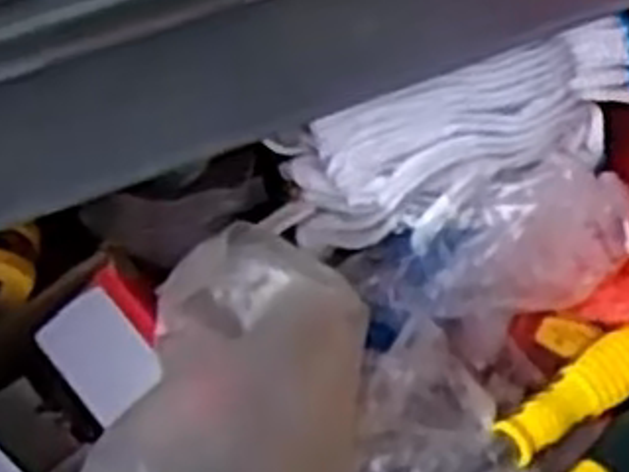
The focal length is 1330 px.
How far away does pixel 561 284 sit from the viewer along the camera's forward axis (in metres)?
0.69

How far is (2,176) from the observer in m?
0.53

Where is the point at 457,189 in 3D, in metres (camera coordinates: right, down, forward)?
(0.070, -0.023, 0.655)

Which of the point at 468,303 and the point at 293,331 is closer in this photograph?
the point at 293,331

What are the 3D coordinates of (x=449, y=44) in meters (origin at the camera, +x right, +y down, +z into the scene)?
(0.062, -0.089, 0.618)

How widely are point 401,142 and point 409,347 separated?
0.10 m

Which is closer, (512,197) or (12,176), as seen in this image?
(12,176)

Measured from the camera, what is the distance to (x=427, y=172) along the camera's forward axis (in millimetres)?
668

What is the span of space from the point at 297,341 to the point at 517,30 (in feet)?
0.59

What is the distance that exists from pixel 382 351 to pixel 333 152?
0.10 m

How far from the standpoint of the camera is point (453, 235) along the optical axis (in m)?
0.65

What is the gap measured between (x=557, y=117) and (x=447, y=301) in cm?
10.9

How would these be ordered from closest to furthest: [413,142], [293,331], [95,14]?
[95,14] < [293,331] < [413,142]

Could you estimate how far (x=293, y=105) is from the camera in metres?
0.59

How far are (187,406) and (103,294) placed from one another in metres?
0.10

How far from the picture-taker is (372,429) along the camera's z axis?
64.2 cm

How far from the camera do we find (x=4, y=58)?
0.45m

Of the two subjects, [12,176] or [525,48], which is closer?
[12,176]

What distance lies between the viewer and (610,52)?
2.244 feet

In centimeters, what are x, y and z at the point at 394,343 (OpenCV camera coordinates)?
(4.0, 5.4, 67.0)

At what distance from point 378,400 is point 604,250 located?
0.454ft

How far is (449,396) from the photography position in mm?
669

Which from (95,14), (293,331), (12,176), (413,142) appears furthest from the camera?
(413,142)
